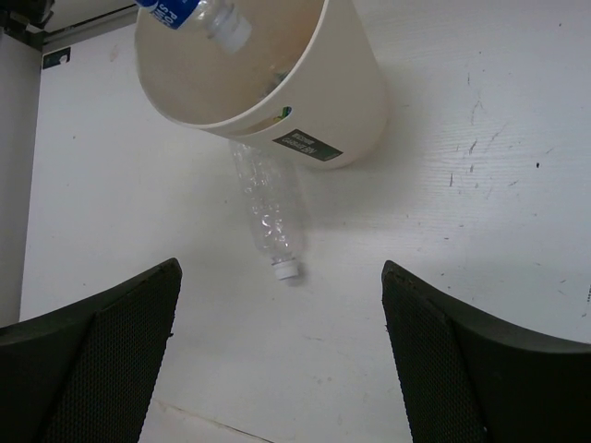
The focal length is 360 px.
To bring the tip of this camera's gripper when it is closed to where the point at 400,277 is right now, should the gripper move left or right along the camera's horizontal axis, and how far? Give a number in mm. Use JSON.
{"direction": "right", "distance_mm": 42}

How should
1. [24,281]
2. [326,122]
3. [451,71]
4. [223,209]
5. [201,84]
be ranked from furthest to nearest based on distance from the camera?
1. [24,281]
2. [223,209]
3. [451,71]
4. [201,84]
5. [326,122]

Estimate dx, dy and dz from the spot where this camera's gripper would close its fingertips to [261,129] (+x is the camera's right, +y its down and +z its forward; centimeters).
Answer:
(-2.3, -10.0, 16.0)

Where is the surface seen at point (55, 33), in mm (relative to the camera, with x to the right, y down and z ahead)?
(-563, -454, 840)

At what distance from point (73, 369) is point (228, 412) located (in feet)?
1.751

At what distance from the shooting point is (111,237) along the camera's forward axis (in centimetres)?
69.6

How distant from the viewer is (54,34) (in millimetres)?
841

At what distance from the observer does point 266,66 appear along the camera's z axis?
43.6 cm

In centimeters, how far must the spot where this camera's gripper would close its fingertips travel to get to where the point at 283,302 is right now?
37.9

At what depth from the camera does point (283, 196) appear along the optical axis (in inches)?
20.71

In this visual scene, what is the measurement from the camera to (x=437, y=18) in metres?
0.446

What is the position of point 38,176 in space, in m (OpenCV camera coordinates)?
(-0.597, -0.117, 0.828)

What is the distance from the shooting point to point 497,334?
0.075 metres

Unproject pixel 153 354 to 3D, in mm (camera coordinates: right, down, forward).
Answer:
(-49, 44, 123)

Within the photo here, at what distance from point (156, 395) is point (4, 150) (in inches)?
27.51

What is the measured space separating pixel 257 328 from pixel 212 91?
331 mm

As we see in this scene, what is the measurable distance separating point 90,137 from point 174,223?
0.309 meters

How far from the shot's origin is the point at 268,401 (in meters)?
0.517

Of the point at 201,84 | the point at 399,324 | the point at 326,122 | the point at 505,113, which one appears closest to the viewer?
the point at 399,324

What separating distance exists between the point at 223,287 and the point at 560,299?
1.424ft

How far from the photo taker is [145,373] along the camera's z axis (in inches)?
4.58

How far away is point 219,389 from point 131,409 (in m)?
0.498

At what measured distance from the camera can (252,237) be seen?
54.8 centimetres

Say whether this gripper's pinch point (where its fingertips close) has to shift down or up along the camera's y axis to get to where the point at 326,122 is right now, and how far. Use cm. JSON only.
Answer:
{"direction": "up", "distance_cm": 11.4}

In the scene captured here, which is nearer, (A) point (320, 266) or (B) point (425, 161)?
(B) point (425, 161)

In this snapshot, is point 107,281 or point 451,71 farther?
point 107,281

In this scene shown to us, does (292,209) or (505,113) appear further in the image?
(292,209)
